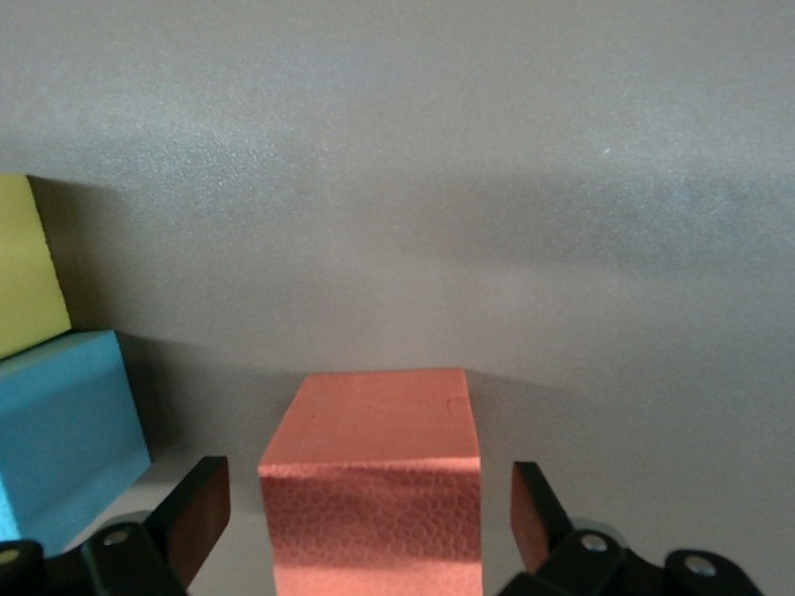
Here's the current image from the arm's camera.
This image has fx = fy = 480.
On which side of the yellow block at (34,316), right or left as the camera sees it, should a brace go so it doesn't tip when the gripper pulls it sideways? right
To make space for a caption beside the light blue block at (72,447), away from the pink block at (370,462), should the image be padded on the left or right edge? left
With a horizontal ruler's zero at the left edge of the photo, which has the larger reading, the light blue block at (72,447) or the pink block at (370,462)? the pink block
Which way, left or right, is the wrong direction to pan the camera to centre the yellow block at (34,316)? right
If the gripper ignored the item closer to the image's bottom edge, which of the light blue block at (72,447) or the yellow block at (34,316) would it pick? the yellow block
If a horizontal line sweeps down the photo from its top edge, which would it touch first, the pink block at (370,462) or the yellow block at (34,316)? the yellow block
